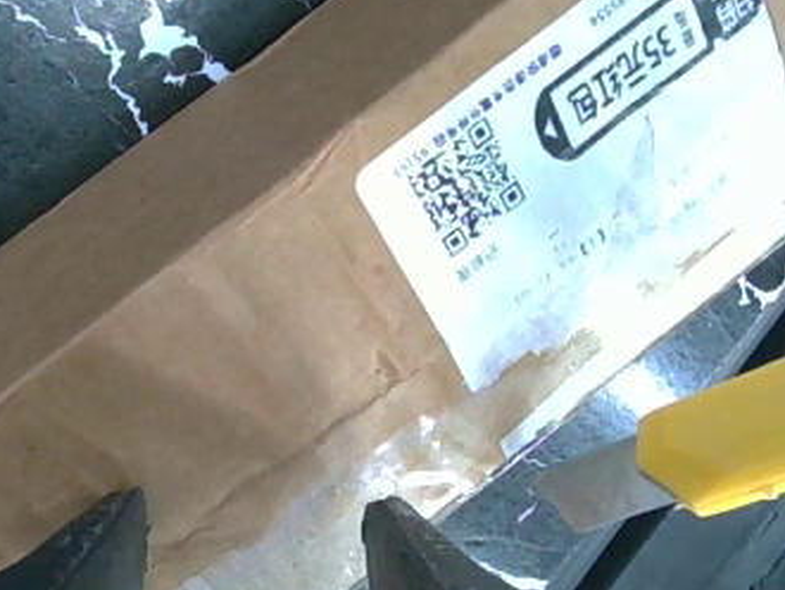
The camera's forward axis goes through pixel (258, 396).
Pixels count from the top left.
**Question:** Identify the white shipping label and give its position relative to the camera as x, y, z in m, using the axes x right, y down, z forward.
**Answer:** 0.060, -0.038, 0.153

